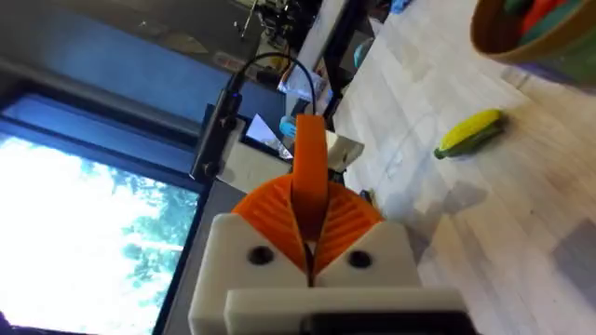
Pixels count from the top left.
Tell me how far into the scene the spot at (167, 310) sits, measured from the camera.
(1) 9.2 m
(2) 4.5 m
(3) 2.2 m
(3)
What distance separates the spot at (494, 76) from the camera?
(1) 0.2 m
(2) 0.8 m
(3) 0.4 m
(3)
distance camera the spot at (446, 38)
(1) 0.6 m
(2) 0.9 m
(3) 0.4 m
(1)
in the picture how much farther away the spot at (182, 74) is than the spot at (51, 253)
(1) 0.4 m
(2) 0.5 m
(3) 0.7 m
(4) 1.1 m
(3)
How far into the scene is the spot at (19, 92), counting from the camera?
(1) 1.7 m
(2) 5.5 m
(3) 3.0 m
(3)
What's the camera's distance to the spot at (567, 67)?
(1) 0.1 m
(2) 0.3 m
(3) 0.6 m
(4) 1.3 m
(2)
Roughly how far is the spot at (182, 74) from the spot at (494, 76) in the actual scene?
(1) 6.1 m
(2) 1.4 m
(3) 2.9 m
(3)
